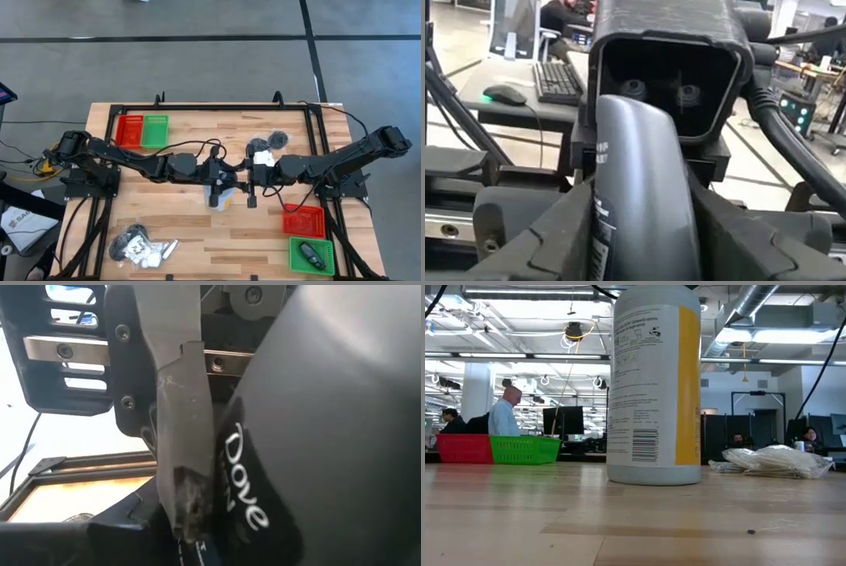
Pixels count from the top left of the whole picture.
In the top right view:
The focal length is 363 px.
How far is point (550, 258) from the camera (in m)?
0.06
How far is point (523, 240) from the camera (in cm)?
7.1
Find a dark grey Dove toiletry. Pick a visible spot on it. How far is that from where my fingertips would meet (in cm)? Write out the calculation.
Where the fingertips would meet: at (642, 198), depth ~ 10.9 cm
Dark grey Dove toiletry: at (647, 226), depth ~ 7.7 cm
Ahead = object depth - fingertip depth = 7.7 - 10.9 = -3.2 cm
Right of the fingertips ~ -0.2 cm
Down from the fingertips ~ 0.1 cm
Distance = sqrt(ahead**2 + right**2 + down**2) = sqrt((-3.2)**2 + (-0.2)**2 + 0.1**2) = 3.2 cm
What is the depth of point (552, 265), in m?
0.06
